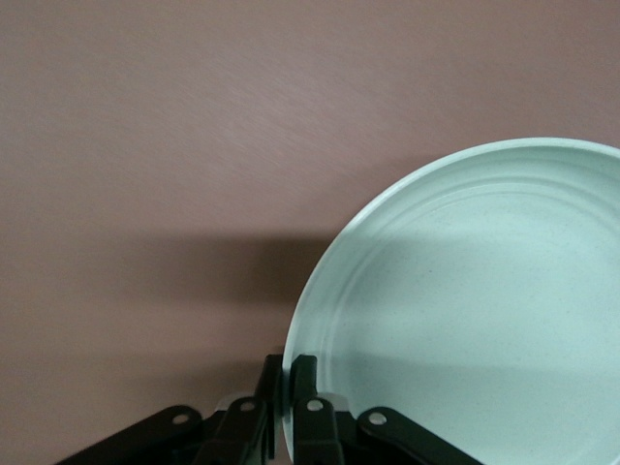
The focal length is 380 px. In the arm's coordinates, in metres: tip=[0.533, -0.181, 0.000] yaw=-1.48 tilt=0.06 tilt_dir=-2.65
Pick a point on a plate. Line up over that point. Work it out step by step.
Plate: at (465, 291)
Going straight down, the gripper lands at: (290, 371)
Offset right in the picture ≈ 0.078 m
Offset up in the picture ≈ 0.037 m
Picture right, in the arm's axes = (cos(yaw), sin(yaw)) = (cos(-1.48), sin(-1.48)) = (0.091, -0.996)
Picture up, in the arm's axes = (-sin(yaw), cos(yaw)) = (0.996, 0.091)
Move = offset right × picture right + offset up × picture up = 0.078 × (0.091, -0.996) + 0.037 × (0.996, 0.091) = (0.044, -0.074) m
Target = tip + move = (0.533, -0.181) + (0.044, -0.074) = (0.577, -0.255) m
Distance to move = √(0.044² + (-0.074)²) = 0.086 m
Lined up to begin with (within 0.02 m)? 0.086 ≥ 0.02, so no
